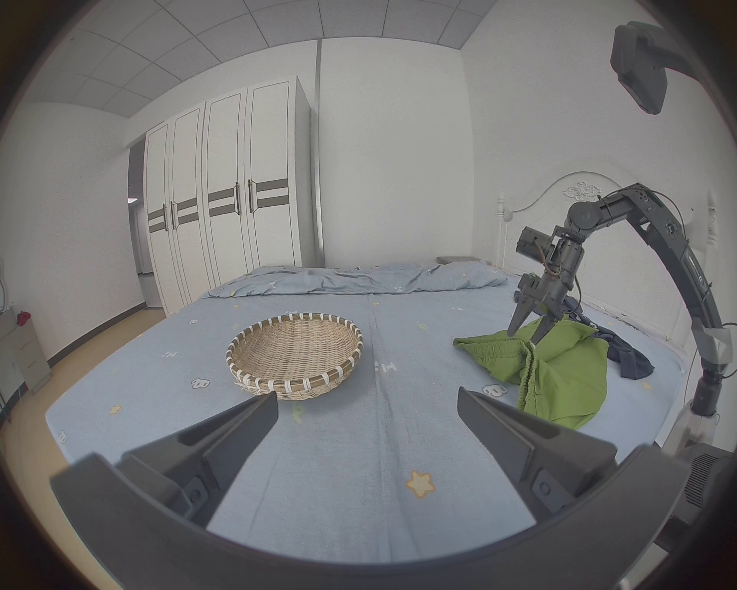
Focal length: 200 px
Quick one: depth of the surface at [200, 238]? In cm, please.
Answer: 127 cm
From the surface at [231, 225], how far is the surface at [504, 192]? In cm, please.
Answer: 210 cm
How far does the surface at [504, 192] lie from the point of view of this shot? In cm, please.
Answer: 125 cm
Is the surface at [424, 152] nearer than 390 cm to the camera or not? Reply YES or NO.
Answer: YES
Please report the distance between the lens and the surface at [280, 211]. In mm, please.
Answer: 1274 mm
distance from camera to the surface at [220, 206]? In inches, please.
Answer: 48 in
